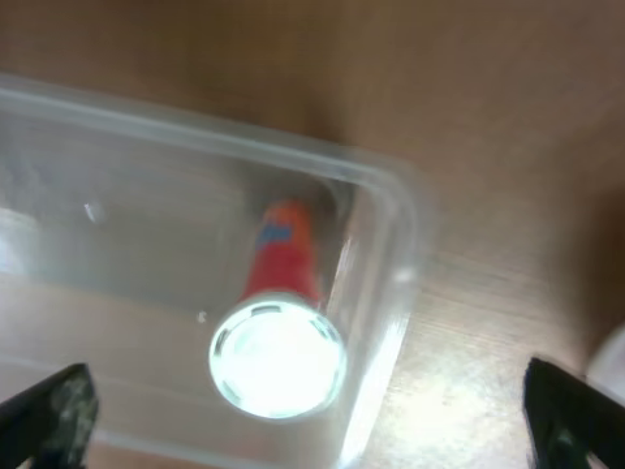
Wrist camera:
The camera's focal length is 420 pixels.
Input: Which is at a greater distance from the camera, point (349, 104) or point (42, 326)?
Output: point (42, 326)
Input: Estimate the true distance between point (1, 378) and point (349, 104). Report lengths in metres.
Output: 0.290
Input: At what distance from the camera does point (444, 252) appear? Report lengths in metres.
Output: 0.248
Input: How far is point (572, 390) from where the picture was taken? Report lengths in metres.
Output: 0.080
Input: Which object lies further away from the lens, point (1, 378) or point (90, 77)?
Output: point (1, 378)
